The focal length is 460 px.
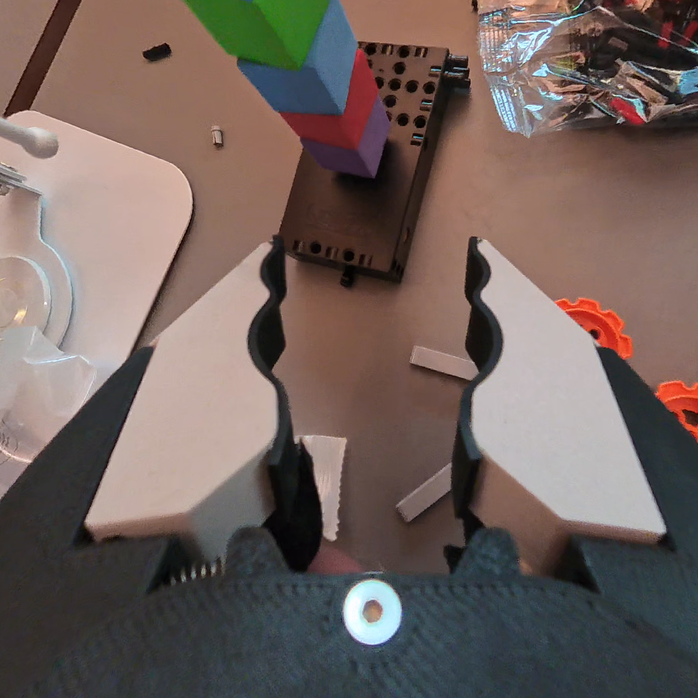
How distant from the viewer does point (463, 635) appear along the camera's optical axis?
0.167ft

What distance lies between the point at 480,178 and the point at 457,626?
19.4cm

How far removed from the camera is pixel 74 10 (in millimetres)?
287

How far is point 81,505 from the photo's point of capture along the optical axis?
0.227ft

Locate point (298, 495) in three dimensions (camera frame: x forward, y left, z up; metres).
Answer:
(0.218, 0.021, -0.062)

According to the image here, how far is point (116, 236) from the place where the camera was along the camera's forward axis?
0.867 feet

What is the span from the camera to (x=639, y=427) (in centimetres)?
7.4

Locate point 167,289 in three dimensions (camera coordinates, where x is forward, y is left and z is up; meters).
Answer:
(0.257, 0.098, 0.035)

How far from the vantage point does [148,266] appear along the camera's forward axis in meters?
0.257

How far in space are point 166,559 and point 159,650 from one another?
0.044 feet

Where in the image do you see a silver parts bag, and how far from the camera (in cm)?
[642,32], 17.4 cm

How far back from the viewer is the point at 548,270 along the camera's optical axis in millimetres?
194

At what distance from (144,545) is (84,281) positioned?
0.816 ft

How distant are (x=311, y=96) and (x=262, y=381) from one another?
0.094 metres

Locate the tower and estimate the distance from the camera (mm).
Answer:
[285, 2], 101 mm

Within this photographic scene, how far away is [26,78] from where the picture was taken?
0.297 m
